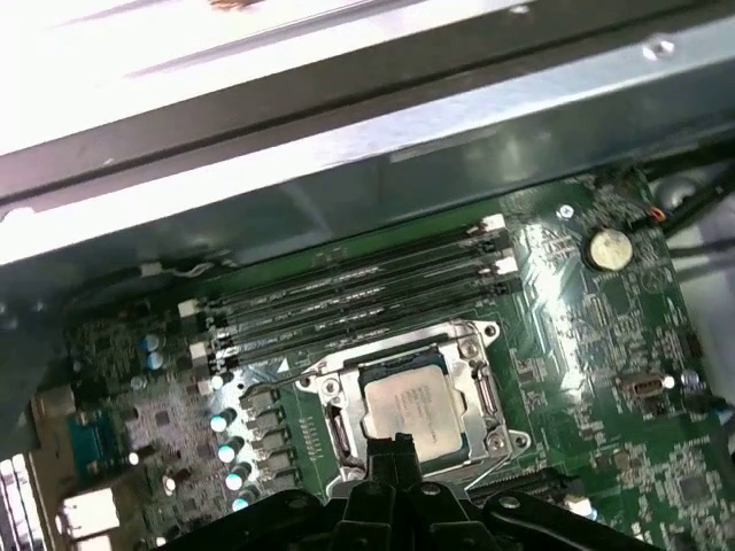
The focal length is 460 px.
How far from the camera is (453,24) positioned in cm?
7.6

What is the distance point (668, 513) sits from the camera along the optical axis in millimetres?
219

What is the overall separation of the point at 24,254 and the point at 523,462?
21.8cm

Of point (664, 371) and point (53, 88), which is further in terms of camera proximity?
point (53, 88)

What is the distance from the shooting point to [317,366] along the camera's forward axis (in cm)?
22.4

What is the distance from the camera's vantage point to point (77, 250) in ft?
0.27

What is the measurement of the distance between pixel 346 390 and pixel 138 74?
0.21 meters

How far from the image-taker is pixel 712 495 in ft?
0.72

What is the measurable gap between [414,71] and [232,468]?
0.21 m

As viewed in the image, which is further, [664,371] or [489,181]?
[664,371]

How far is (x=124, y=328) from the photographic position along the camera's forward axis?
0.750 ft

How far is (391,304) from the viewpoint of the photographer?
224 millimetres

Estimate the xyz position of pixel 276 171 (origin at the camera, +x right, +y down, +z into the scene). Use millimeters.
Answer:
(-15, -19, 78)

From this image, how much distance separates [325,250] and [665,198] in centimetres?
18.1

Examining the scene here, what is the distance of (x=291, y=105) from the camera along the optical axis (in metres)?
0.08

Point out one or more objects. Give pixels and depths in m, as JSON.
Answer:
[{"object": "cpu", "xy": [416, 400], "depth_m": 0.215}]

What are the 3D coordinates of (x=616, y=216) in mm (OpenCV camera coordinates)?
(124, -32, 224)

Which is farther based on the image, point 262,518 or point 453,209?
point 453,209
